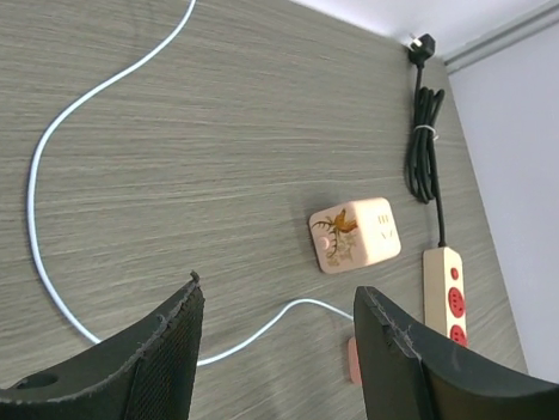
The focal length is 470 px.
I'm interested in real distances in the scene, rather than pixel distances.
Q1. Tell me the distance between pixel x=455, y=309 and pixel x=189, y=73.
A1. 38.5 cm.

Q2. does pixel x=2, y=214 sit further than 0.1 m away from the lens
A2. Yes.

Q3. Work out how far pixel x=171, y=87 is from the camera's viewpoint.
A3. 36.6 cm.

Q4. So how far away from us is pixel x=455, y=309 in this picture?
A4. 53.1 cm.

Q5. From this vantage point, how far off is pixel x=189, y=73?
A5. 38.3 cm.

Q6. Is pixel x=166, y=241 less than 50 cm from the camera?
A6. Yes.

